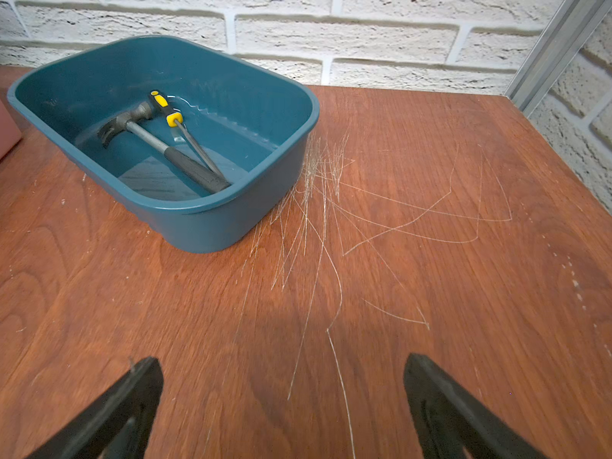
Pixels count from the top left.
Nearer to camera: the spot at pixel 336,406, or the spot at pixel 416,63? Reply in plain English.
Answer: The nearer to the camera, of the spot at pixel 336,406 and the spot at pixel 416,63, is the spot at pixel 336,406.
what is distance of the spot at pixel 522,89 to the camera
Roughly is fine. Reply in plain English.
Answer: Measured from the camera, the spot at pixel 522,89 is 38 cm away.
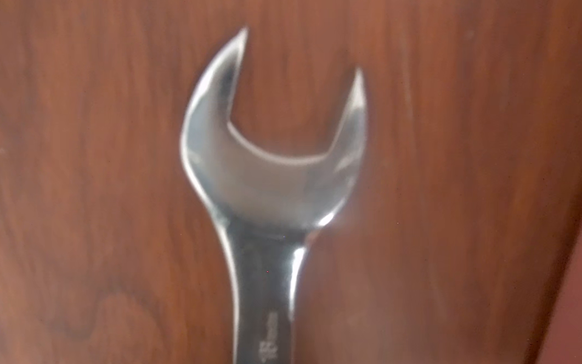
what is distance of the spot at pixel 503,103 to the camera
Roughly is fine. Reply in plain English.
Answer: Measured from the camera, the spot at pixel 503,103 is 8 cm away.
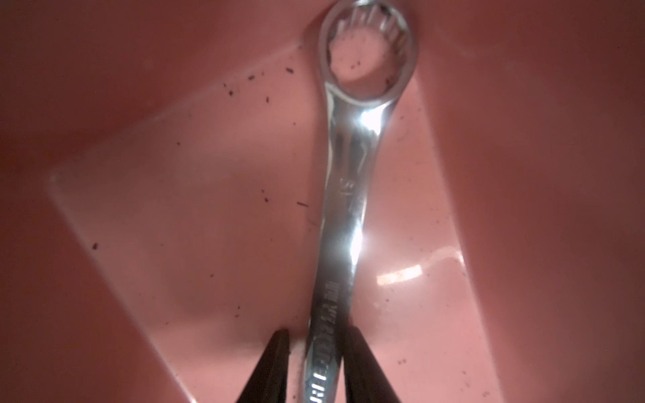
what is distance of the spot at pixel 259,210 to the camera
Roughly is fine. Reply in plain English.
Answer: Measured from the camera, the spot at pixel 259,210 is 8 cm away.
